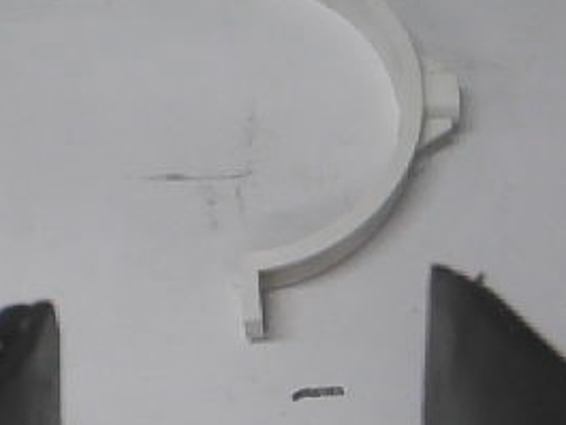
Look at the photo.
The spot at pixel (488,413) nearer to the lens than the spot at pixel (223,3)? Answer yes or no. yes
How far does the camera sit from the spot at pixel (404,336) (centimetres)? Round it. Maybe 33 cm.
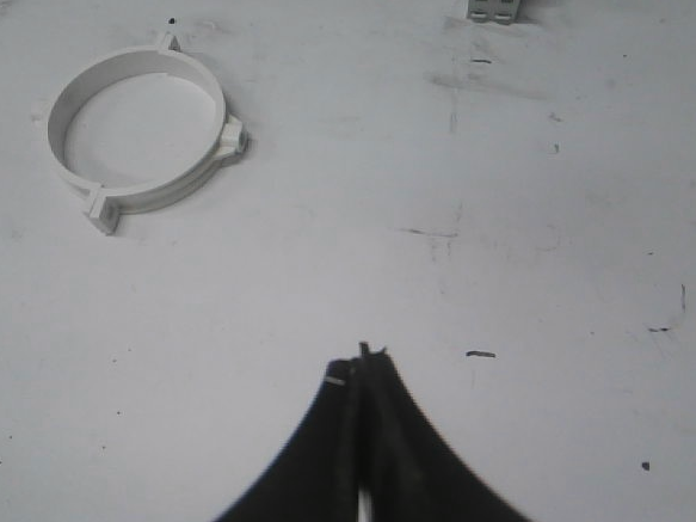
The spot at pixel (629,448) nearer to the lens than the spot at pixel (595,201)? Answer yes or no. yes
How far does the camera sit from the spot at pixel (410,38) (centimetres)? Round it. Maybe 43 cm.
